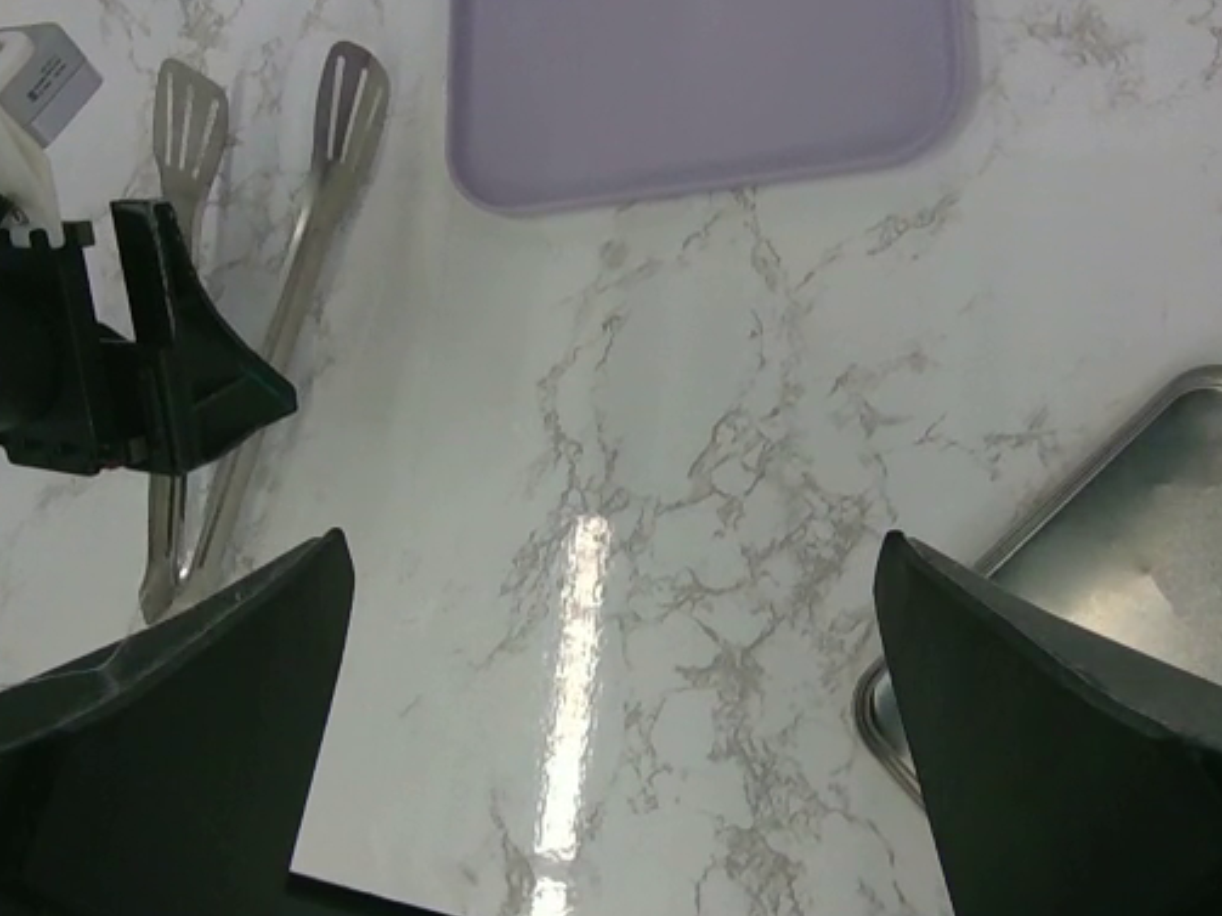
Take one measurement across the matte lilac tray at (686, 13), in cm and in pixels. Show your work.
True size ≈ 22.8 cm
Edges: (453, 26), (960, 26)
Apparent size = 960 - 453 = 507 px
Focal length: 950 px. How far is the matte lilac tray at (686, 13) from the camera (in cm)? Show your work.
Distance from the camera = focal length * true size / apparent size = 950 * 22.8 / 507 = 42.7 cm
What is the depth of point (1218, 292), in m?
0.335
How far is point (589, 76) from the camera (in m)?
0.422
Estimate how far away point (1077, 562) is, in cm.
33.5
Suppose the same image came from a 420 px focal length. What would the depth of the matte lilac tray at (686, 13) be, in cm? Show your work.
Distance from the camera = focal length * true size / apparent size = 420 * 22.8 / 507 = 18.9 cm
